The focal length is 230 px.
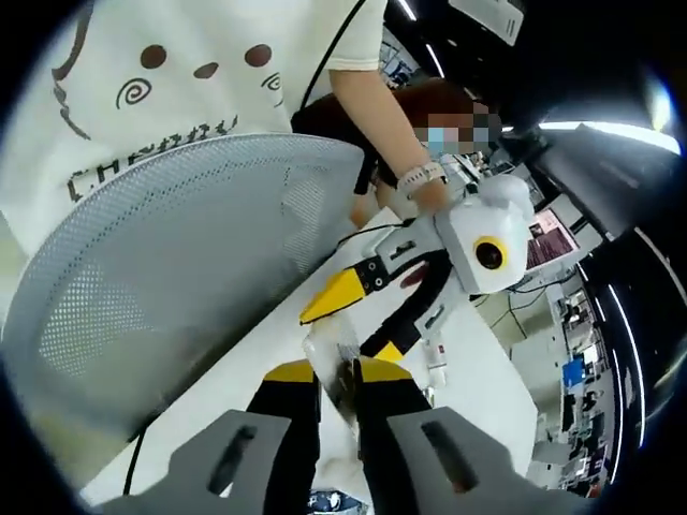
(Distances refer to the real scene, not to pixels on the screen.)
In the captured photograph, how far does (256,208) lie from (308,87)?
13.4cm

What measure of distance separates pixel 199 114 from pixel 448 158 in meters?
1.834

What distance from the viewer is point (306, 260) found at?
13.26 inches

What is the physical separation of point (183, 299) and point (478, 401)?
591 mm

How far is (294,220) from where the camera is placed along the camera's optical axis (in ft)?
0.914

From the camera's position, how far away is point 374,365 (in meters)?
0.097

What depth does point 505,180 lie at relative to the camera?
13.1 cm

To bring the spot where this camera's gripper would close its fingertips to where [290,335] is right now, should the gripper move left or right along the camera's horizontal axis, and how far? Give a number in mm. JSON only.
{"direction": "left", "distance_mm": 72}

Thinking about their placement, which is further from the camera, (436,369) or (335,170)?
(436,369)

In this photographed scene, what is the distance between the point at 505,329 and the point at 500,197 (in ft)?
10.366

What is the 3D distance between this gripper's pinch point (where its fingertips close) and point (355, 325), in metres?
0.195

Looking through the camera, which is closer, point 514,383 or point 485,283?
point 485,283

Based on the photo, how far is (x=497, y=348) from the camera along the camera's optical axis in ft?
1.748

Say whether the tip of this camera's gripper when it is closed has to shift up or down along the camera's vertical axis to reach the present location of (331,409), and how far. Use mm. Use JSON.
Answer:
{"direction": "down", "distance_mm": 130}

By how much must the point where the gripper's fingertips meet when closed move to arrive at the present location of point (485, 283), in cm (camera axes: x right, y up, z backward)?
(10.3, 3.5, -2.3)

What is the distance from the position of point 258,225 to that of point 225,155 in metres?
0.098

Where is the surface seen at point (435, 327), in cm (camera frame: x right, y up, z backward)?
(7.9, -5.8, -17.1)

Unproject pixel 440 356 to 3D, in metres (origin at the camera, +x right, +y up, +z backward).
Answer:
(0.174, -0.172, -0.339)

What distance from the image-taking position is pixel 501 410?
1.325 feet

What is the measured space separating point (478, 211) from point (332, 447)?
0.956ft

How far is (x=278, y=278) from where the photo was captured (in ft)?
1.012

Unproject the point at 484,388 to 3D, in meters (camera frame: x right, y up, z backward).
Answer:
(0.358, -0.325, -0.407)

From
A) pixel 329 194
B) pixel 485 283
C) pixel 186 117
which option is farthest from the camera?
pixel 329 194

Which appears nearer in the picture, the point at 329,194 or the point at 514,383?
the point at 329,194

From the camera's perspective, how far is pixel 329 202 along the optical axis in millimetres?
302

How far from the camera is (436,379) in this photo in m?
0.327

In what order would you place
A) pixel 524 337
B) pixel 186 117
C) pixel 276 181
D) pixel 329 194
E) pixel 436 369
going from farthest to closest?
pixel 524 337 > pixel 436 369 > pixel 329 194 > pixel 276 181 > pixel 186 117
